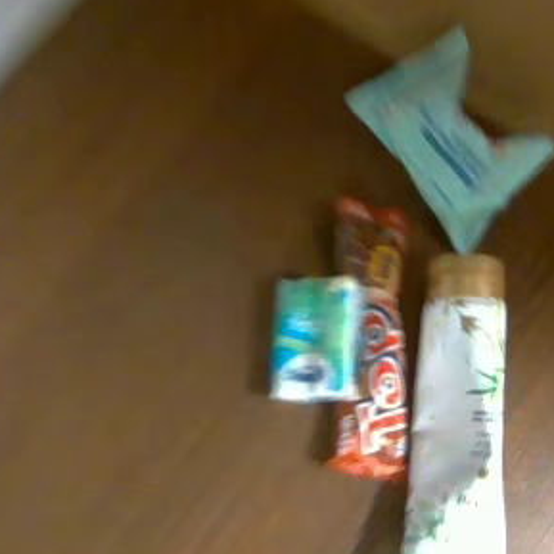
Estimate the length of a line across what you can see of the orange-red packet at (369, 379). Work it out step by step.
Real span ≈ 17.4 cm
Edges: (367, 476), (375, 209)
Span in the image = sqrt((375 - 367)^2 + (476 - 209)^2) = 267 px
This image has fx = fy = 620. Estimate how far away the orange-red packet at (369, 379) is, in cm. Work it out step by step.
Distance = focal length * real span / span in the image = 620 * 17.4 / 267 = 40.4 cm
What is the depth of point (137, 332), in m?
0.418
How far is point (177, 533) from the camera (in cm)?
38.7
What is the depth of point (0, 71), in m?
0.468
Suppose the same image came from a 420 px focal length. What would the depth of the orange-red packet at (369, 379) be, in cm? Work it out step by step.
Distance = focal length * real span / span in the image = 420 * 17.4 / 267 = 27.4 cm
